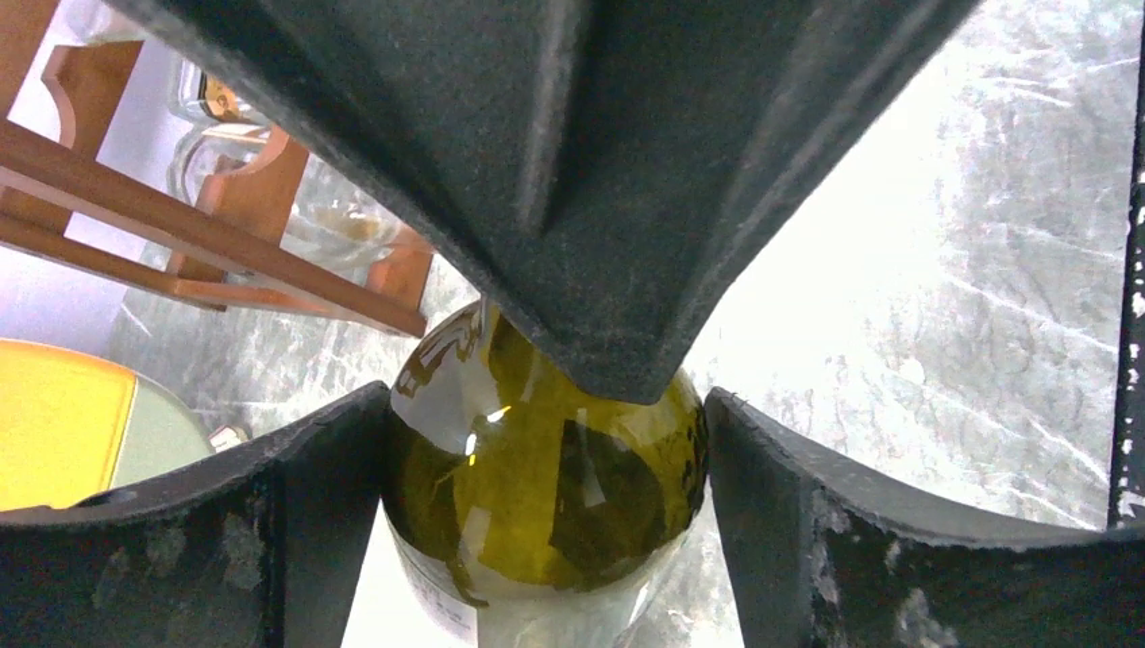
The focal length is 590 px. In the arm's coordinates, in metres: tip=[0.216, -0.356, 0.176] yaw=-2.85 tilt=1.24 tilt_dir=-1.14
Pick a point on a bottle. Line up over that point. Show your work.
Bottle: pixel (542, 489)
Where the gripper would land: (547, 395)
Error right in the picture ~ 0.015 m
Error up in the picture ~ -0.024 m
Picture right, in the arm's axes = (cos(yaw), sin(yaw)) = (cos(-2.85), sin(-2.85)) = (-0.958, -0.287)
Picture up, in the arm's axes = (-sin(yaw), cos(yaw)) = (0.287, -0.958)
Move = error right * picture right + error up * picture up = 0.015 * (-0.958, -0.287) + (-0.024) * (0.287, -0.958) = (-0.021, 0.019) m
Target = tip + move = (0.216, -0.356) + (-0.021, 0.019) = (0.195, -0.337) m
Distance to move = sqrt((-0.021)**2 + 0.019**2) = 0.028 m
Lined up before the move (within 0.02 m)? 0.028 >= 0.02, so no
